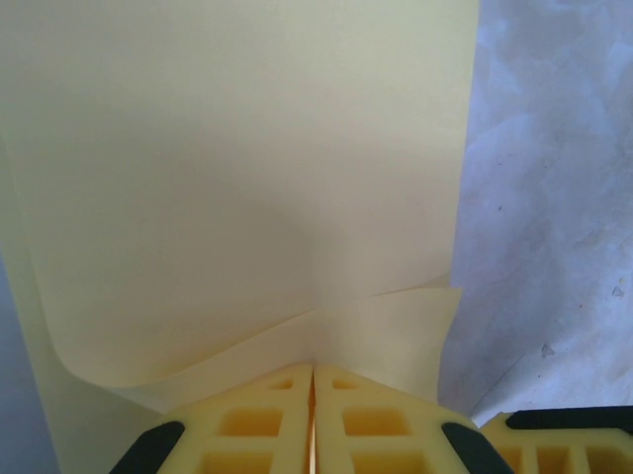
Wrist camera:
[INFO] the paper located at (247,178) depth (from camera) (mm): 73
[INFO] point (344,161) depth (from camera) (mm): 82
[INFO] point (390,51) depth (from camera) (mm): 81
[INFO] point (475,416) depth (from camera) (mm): 141
